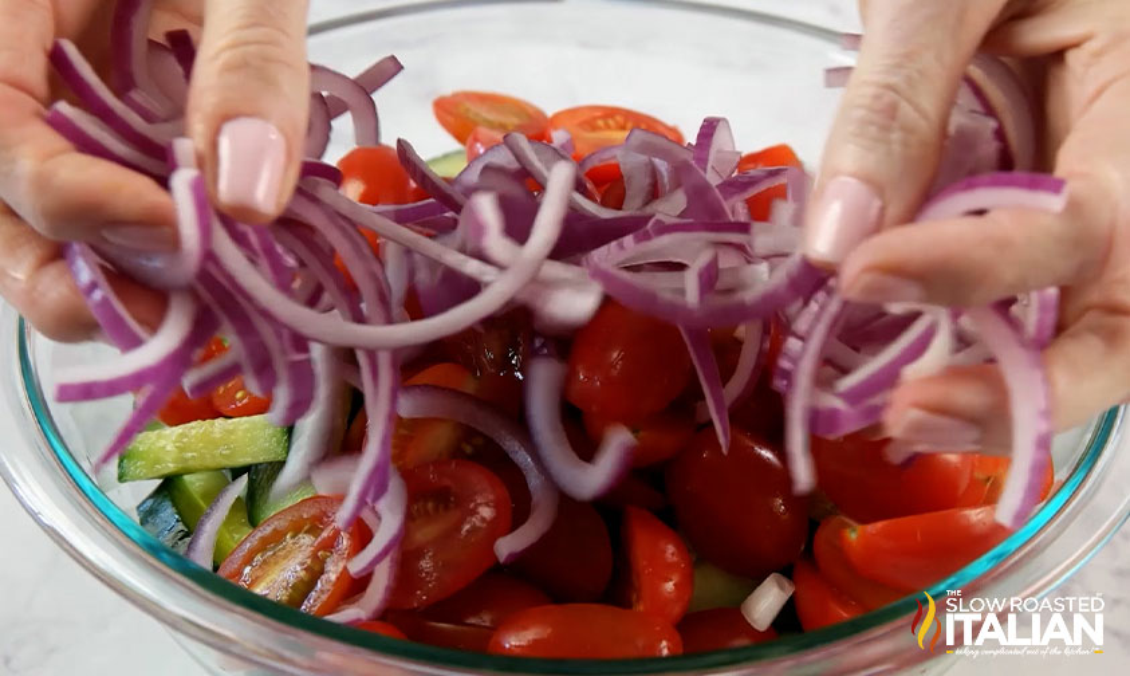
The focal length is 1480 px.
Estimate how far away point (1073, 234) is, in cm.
25.1
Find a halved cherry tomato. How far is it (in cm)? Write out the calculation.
Pixel: (585, 633)
Opposite edges: (495, 632), (678, 636)
Size in pixels = √((678 - 495)² + (636 - 632)²) = 183 px
Real size ≈ 3.5 cm
Distance from the camera = focal length · real size / size in pixels = 1480 · 3.5 / 183 = 28.3 cm
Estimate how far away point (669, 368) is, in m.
0.305
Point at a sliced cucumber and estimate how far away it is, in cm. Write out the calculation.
Pixel: (203, 448)
Opposite edges: (118, 460), (286, 435)
Size in pixels = √((286 - 118)² + (460 - 435)²) = 170 px
Real size ≈ 3.8 cm
Distance from the camera = focal length · real size / size in pixels = 1480 · 3.8 / 170 = 33.1 cm
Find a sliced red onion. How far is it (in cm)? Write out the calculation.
Pixel: (1022, 412)
Opposite edges: (1003, 313), (1030, 514)
Size in pixels = √((1030 - 1003)² + (514 - 313)²) = 203 px
Real size ≈ 3.5 cm
Distance from the camera = focal length · real size / size in pixels = 1480 · 3.5 / 203 = 25.5 cm
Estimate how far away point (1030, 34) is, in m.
0.315
